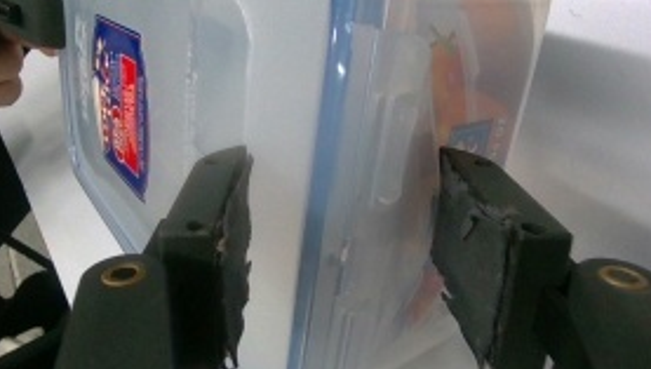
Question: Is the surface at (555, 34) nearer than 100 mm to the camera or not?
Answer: No

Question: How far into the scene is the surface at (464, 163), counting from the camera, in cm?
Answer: About 9.8 cm.

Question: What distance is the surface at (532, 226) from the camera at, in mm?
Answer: It's roughly 76 mm from the lens.

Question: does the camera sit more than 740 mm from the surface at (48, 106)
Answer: No

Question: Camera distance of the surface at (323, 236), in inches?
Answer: Roughly 3.5 in from the viewpoint.

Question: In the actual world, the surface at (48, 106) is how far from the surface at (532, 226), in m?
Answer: My estimate is 0.437 m.

